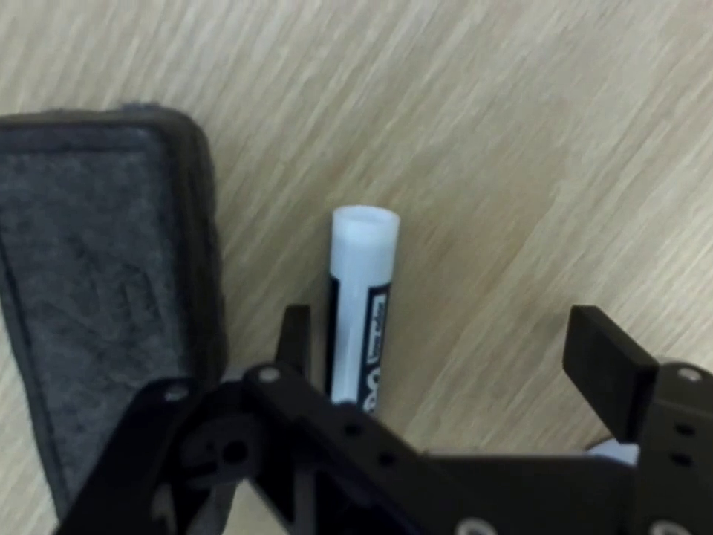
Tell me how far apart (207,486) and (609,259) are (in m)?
0.130

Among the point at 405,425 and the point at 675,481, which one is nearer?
the point at 675,481

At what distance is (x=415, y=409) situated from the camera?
181mm

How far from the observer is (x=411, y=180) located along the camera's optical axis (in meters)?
0.154

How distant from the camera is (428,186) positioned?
0.155 metres

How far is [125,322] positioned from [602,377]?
120 mm

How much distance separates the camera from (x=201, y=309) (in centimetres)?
13.7

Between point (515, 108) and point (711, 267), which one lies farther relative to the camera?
point (711, 267)

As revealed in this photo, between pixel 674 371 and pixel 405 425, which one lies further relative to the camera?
pixel 405 425

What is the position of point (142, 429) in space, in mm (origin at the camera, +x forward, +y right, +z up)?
(98, -39, -29)

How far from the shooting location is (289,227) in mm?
155

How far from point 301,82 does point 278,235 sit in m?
0.043

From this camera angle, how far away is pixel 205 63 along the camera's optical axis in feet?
0.453

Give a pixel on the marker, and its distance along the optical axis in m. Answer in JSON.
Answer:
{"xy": [364, 298], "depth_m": 0.149}

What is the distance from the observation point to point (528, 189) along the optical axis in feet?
0.517

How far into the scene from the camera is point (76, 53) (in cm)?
13.5

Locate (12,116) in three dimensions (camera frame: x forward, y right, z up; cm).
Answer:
(12.6, -8.1, 3.6)

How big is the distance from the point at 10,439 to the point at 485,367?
155 millimetres

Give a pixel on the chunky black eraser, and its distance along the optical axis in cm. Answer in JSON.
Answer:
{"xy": [87, 298], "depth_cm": 12.8}
